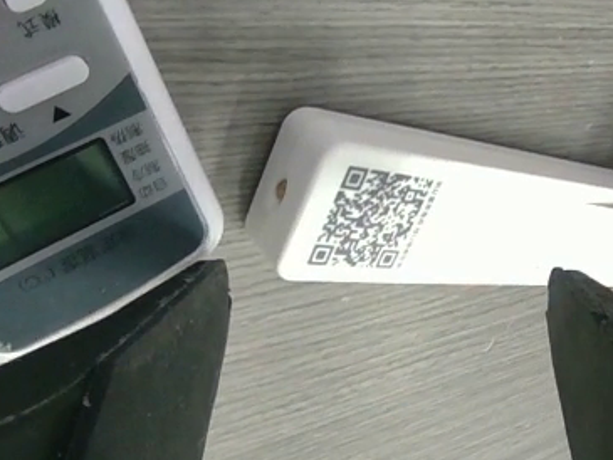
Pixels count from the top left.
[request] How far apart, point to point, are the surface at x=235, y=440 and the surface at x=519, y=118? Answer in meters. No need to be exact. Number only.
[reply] 0.13
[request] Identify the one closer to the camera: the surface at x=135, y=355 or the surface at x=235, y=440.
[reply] surface at x=135, y=355
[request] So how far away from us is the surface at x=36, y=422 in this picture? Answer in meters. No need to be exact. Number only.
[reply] 0.08
